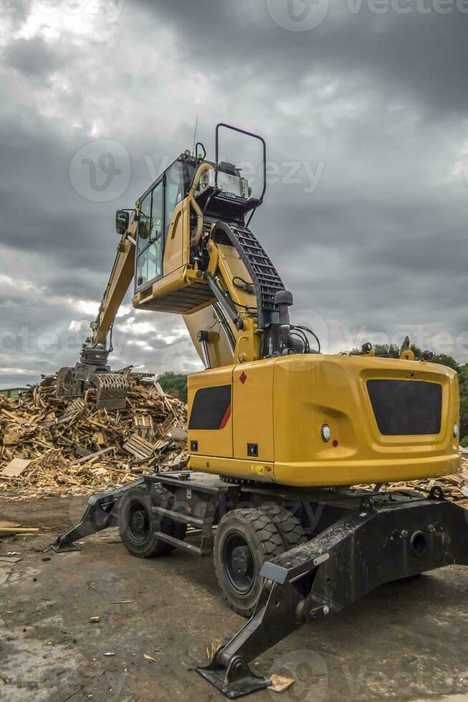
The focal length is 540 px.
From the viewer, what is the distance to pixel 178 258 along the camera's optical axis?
7000 millimetres

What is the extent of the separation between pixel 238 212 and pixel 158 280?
4.77ft

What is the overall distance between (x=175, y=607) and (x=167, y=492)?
63.8 inches

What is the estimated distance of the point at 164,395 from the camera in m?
17.8

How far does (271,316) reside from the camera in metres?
6.06

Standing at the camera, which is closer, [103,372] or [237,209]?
[237,209]

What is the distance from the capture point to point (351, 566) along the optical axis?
446 centimetres

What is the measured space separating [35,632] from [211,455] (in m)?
2.29

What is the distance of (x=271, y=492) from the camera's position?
17.8ft

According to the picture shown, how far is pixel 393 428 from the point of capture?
16.9 feet

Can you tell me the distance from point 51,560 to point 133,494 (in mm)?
1283

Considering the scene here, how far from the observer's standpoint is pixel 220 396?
580 cm

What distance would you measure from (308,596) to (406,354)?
9.43 feet

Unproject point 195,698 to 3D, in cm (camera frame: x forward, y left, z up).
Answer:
(364, 26, -234)

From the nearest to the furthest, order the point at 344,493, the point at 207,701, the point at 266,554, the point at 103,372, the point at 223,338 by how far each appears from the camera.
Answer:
the point at 207,701
the point at 266,554
the point at 344,493
the point at 223,338
the point at 103,372

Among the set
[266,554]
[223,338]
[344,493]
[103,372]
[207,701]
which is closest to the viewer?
[207,701]

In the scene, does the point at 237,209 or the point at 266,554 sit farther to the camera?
the point at 237,209

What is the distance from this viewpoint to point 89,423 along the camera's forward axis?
50.8 ft

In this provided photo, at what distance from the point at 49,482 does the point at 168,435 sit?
372 cm

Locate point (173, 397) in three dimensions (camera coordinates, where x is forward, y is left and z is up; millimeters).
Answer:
(18188, 2047, -1577)

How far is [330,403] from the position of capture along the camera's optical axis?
4.78 metres

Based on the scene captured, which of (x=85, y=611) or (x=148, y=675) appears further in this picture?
(x=85, y=611)

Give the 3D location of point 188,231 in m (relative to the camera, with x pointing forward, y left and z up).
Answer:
(6.85, 0.58, 1.51)
